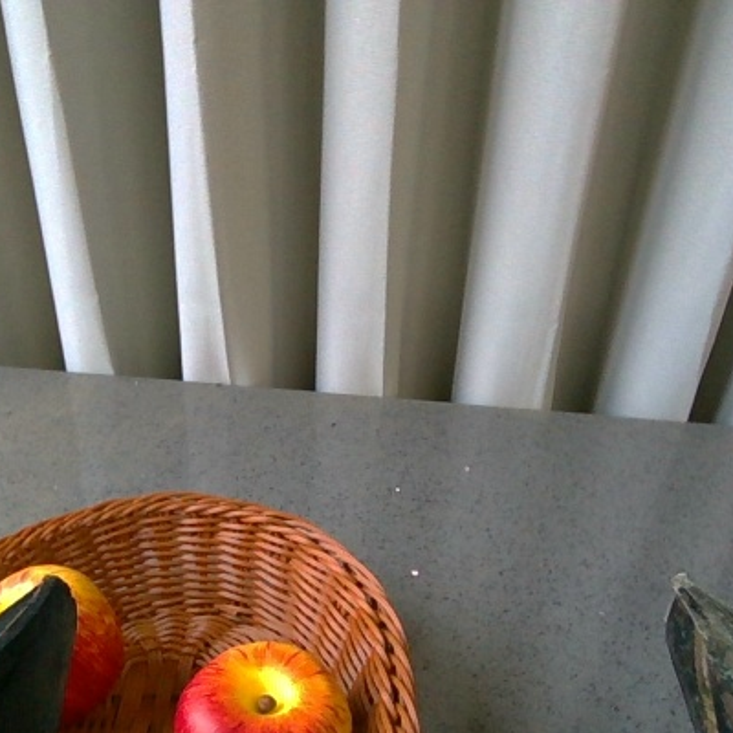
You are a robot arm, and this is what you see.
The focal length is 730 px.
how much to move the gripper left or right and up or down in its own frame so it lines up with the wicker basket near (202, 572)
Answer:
left: 6.3 cm and down: 20.1 cm
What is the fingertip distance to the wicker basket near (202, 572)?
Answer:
~32.7 cm
